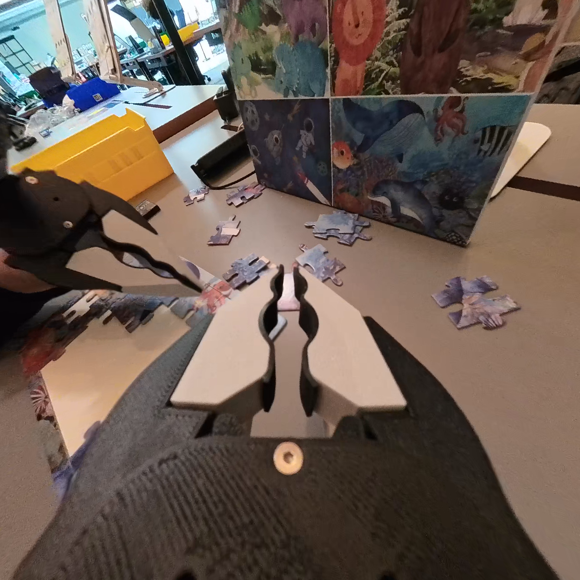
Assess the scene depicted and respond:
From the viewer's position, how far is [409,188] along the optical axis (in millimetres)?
225

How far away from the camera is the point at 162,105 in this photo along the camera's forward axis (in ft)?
2.801

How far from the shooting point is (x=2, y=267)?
0.209m

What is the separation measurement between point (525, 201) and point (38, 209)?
422mm

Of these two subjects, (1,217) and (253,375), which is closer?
(253,375)

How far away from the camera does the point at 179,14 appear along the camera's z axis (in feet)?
13.205

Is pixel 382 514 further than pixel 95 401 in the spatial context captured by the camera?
No

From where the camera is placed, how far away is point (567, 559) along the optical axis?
0.110 m

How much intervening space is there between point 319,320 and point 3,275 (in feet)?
0.948

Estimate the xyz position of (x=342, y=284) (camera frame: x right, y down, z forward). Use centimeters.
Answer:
(5.1, -0.6, 23.4)

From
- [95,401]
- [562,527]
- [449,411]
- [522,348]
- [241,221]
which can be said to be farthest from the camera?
[241,221]

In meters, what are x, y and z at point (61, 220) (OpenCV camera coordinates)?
(-0.181, -0.055, 0.192)

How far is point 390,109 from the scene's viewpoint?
0.655ft

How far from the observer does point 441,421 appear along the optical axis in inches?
2.37

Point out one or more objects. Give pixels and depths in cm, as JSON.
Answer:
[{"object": "tall puzzle box", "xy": [408, 156], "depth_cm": 21.0}, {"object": "yellow bin", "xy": [101, 156], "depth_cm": 43.4}]

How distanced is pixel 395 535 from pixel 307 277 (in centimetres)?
9.3

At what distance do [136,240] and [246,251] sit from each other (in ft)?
0.394

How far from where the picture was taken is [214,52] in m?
4.143
